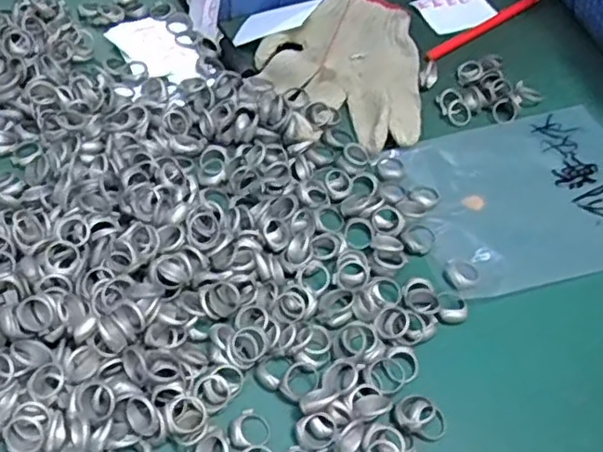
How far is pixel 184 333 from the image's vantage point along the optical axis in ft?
1.29

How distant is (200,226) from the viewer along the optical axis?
439 millimetres

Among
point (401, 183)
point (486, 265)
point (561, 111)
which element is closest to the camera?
point (486, 265)

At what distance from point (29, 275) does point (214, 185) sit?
0.15 m

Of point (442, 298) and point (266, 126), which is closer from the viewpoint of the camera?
point (442, 298)

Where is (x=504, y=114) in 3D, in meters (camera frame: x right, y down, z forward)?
(0.170, -0.093, 0.556)

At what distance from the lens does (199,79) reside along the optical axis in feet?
1.78

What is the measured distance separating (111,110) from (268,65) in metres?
0.14

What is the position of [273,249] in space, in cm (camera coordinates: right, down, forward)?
(-1.9, 1.6, 44.7)

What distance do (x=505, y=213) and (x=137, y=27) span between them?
1.182 ft

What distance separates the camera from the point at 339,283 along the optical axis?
1.411ft

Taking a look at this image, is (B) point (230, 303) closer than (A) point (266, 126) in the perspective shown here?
Yes

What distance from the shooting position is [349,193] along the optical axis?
18.94 inches

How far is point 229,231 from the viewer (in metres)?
0.44

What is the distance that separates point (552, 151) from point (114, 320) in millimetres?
368

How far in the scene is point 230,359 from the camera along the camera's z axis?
38.3 centimetres

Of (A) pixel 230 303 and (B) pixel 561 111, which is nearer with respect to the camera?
(A) pixel 230 303

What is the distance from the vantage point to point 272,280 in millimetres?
418

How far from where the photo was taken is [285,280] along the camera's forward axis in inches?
16.98

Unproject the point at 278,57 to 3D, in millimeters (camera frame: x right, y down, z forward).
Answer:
(-20, -141, 546)

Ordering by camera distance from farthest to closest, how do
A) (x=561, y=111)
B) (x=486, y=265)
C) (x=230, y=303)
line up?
1. (x=561, y=111)
2. (x=486, y=265)
3. (x=230, y=303)

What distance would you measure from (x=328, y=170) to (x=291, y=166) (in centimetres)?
2.8

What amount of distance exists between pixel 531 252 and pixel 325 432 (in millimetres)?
204
